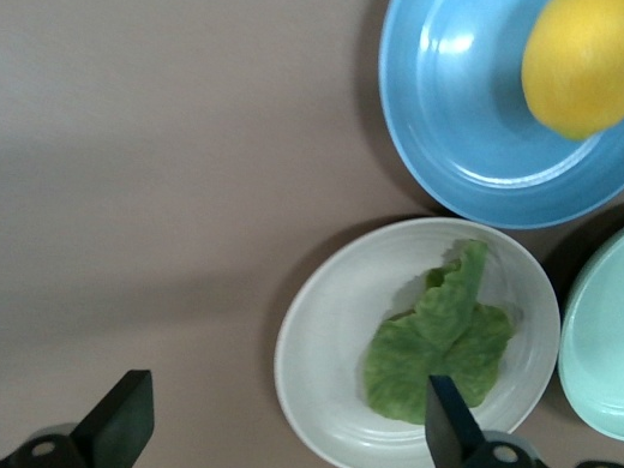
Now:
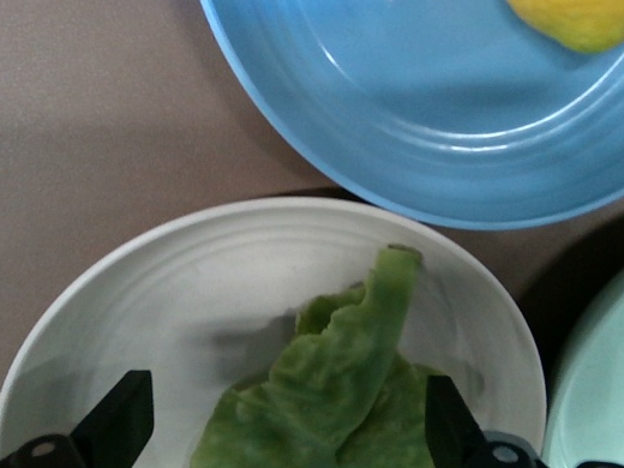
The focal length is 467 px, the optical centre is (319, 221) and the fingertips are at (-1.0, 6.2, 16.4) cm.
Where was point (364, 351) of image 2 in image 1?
[462, 296]
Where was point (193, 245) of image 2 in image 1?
[371, 244]
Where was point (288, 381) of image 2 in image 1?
[425, 311]
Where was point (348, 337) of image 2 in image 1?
[454, 288]
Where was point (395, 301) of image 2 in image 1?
[476, 270]
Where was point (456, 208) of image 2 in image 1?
[509, 219]
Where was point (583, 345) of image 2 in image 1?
[580, 290]
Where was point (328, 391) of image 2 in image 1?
[444, 318]
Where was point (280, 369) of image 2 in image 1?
[422, 304]
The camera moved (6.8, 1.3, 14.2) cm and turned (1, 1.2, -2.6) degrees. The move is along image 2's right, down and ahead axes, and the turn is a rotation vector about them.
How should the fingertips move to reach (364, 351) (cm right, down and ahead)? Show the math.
In image 1: (462, 296)
Lens distortion: small
With the camera's turn undone = (462, 296) rotated by (-1, -1.2, 2.6) degrees = (448, 310)
Shift in x = 448 - 364 = 84 px
Pixels from centre = 448 - 319 = 129 px
Depth = (focal length * move right - pixels from centre * move ahead) / shift = (467 * 6.8 - 129 * 14.2) / 84 = (3175.6 - 1831.8) / 84 = 1343.8 / 84 = 16.0 cm
Right of the camera = (x - centre x) * depth / focal length = (364 - 319) * 16.0 / 467 = 1.5 cm
Down from the camera = (y - centre y) * depth / focal length = (351 - 221) * 16.0 / 467 = 4.5 cm
Offset = (right, down, depth) - fingertips = (1.5, 4.5, 16.0) - (-1.0, 6.2, 16.4) = (2.5, -1.7, -0.4) cm
Would the fingertips close on that exact spot? maybe
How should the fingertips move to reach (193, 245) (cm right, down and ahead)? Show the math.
In image 1: (371, 244)
Lens distortion: small
With the camera's turn undone = (371, 244) rotated by (-1, -1.2, 2.6) degrees = (360, 254)
Shift in x = 360 - 193 = 167 px
Pixels from centre = 360 - 319 = 41 px
Depth = (focal length * move right - pixels from centre * move ahead) / shift = (467 * 6.8 - 41 * 14.2) / 167 = (3175.6 - 582.2) / 167 = 2593.4 / 167 = 15.5 cm
Right of the camera = (x - centre x) * depth / focal length = (193 - 319) * 15.5 / 467 = -4.2 cm
Down from the camera = (y - centre y) * depth / focal length = (245 - 221) * 15.5 / 467 = 0.8 cm
Offset = (right, down, depth) - fingertips = (-4.2, 0.8, 15.5) - (-1.0, 6.2, 16.4) = (-3.2, -5.4, -0.9) cm
Would the fingertips close on that exact spot? no
